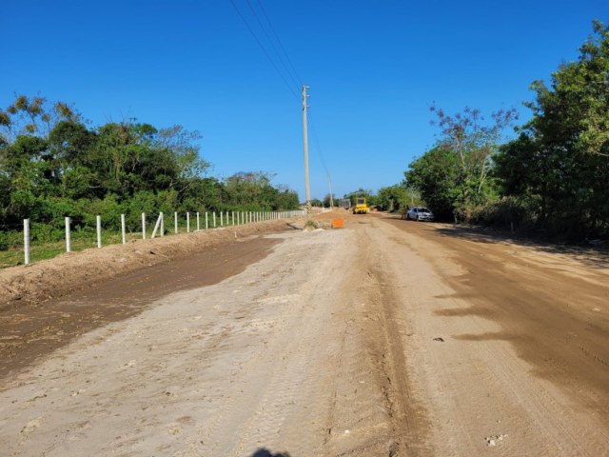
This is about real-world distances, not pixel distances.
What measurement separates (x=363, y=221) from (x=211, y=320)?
129ft

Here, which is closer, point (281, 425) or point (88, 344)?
point (281, 425)

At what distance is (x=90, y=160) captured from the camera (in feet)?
120

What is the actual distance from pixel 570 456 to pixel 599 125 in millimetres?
17096

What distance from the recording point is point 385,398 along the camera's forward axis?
4402mm

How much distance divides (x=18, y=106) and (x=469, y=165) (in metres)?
38.2

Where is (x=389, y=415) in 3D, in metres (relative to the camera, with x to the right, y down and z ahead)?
(0.77, 1.68, 4.07)

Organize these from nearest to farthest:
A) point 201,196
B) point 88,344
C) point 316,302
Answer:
point 88,344
point 316,302
point 201,196

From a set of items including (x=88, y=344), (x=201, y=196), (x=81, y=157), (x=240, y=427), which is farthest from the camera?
(x=201, y=196)

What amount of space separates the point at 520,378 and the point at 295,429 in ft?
8.61

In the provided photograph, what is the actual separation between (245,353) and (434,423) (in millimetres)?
2718

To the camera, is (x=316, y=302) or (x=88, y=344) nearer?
(x=88, y=344)

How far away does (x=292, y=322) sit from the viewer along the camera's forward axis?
7.39 metres

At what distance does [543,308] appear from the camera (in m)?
8.00

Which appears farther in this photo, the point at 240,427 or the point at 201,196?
the point at 201,196

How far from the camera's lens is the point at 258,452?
11.6 feet

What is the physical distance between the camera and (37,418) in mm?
4184

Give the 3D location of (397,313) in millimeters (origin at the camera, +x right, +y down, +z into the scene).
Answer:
(1605, 1473, 7824)

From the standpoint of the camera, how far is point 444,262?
14398mm

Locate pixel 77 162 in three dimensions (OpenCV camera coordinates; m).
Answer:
(-18.11, -5.28, 36.09)

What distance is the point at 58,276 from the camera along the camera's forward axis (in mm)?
11500

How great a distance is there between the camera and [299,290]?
1009cm

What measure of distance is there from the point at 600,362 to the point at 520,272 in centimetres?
719
